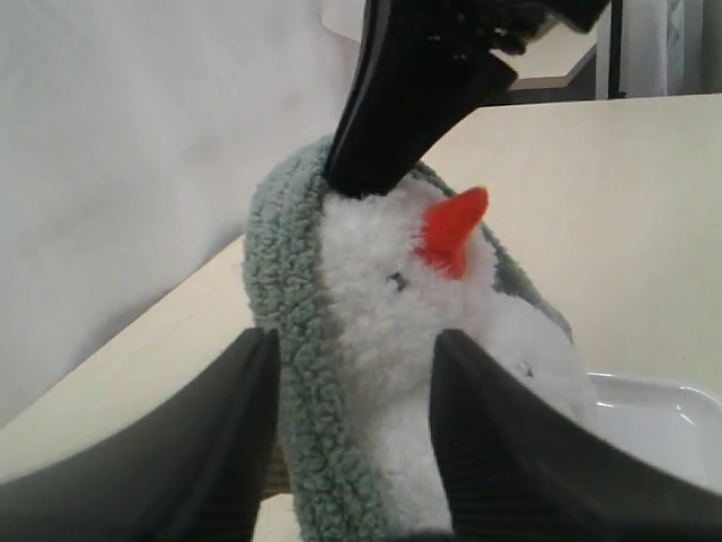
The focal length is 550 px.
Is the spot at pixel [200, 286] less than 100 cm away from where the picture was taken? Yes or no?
Yes.
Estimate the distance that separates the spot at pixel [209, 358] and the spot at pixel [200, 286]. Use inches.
5.3
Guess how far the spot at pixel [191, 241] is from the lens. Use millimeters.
612
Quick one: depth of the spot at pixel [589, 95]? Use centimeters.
123.6
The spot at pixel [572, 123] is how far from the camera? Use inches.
32.0
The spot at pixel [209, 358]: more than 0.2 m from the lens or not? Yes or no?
Yes.
